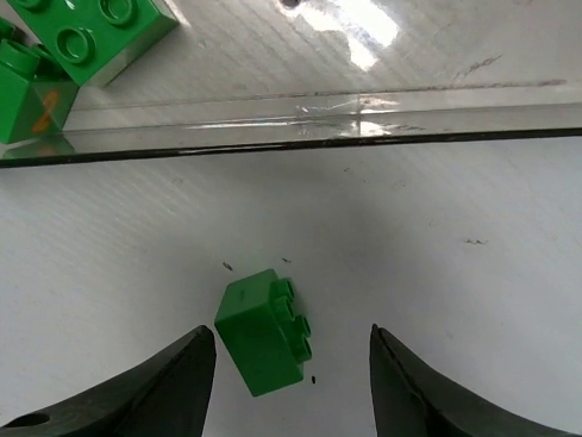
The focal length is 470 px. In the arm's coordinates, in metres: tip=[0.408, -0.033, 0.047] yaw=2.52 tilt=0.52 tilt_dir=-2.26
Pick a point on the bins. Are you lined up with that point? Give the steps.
Bins: at (406, 111)
Where the gripper would land: (291, 327)
Offset right in the picture ≈ 0.039 m
Offset up in the picture ≈ 0.068 m
Picture right, in the arm's axes = (cos(yaw), sin(yaw)) = (cos(2.52), sin(2.52)) = (-0.813, 0.582)
Picture up, in the arm's axes = (-sin(yaw), cos(yaw)) = (-0.582, -0.813)
Move = offset right × picture right + offset up × picture up = 0.039 × (-0.813, 0.582) + 0.068 × (-0.582, -0.813) = (-0.071, -0.033) m
Goal = tip + move = (0.408, -0.033) + (-0.071, -0.033) = (0.337, -0.066) m
Length of the move = √((-0.071)² + (-0.033)²) = 0.078 m
Lined up (within 0.02 m)? 0.078 ≥ 0.02, so no
